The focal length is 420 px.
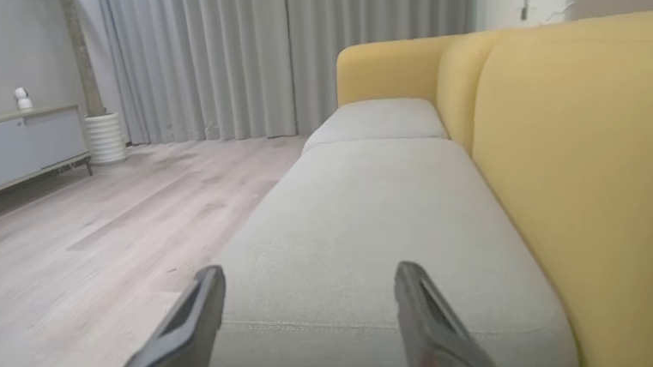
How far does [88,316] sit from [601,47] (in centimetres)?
137.0

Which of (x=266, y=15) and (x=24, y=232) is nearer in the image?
(x=24, y=232)

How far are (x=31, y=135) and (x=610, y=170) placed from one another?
285.1cm

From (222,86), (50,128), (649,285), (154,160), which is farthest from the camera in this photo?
(222,86)

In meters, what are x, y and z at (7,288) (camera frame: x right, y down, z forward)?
(-1.138, 0.367, 1.392)

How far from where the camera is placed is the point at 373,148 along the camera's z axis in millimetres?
1390

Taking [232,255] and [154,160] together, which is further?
[154,160]

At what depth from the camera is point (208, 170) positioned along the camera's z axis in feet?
9.456

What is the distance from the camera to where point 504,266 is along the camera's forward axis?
0.635 m

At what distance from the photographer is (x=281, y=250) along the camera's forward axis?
69.9 cm

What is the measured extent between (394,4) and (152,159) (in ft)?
7.353

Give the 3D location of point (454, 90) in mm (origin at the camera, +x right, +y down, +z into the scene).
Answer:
(493, -355, 1734)

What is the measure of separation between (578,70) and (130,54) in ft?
12.996

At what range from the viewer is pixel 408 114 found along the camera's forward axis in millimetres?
2059

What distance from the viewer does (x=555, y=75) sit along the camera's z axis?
0.757m

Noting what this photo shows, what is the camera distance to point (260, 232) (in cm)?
79.5

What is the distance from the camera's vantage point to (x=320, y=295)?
1.899ft

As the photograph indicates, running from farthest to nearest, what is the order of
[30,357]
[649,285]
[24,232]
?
[24,232], [30,357], [649,285]

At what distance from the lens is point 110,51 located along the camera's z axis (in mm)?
3862

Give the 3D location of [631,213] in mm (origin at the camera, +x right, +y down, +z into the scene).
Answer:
(330, 33, 468)

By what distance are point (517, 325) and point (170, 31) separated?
3.904m

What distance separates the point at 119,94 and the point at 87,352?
346.1cm

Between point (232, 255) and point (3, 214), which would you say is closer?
point (232, 255)
